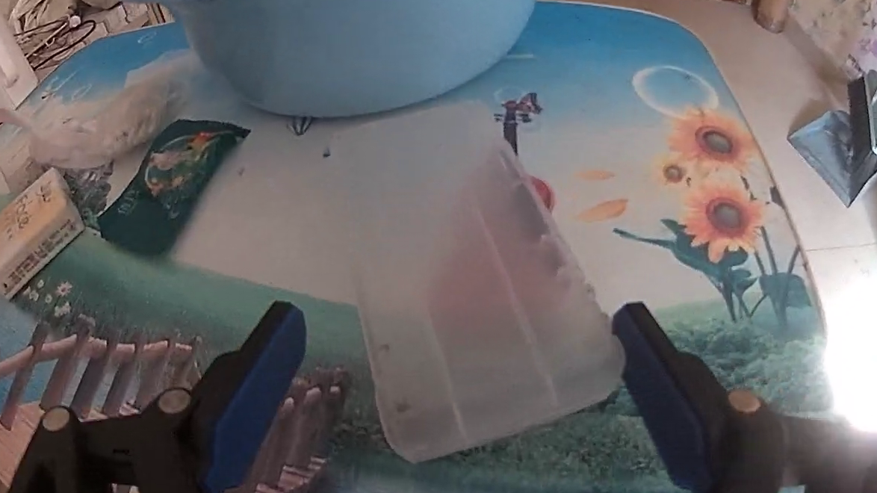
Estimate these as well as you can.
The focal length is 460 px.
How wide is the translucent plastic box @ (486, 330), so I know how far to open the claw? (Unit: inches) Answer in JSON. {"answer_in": 2.9}
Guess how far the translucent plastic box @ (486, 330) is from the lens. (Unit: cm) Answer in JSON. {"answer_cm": 13.7}
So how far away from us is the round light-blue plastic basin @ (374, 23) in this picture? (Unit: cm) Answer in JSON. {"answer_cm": 16.0}
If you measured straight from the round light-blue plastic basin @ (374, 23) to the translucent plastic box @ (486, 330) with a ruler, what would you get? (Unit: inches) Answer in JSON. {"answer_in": 4.5}
